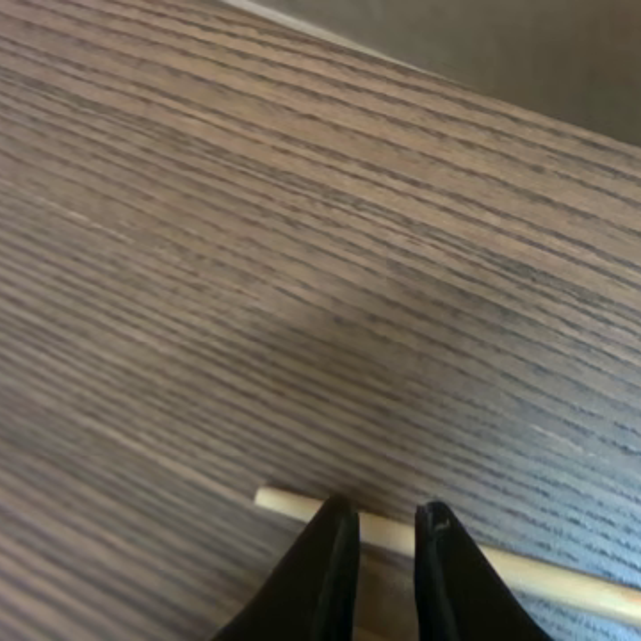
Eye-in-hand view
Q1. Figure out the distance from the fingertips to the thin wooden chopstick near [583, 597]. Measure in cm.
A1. 5.5cm

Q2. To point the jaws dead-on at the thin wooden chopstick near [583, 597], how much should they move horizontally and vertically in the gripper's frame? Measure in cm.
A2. 4.2cm to the right, then 3.3cm down

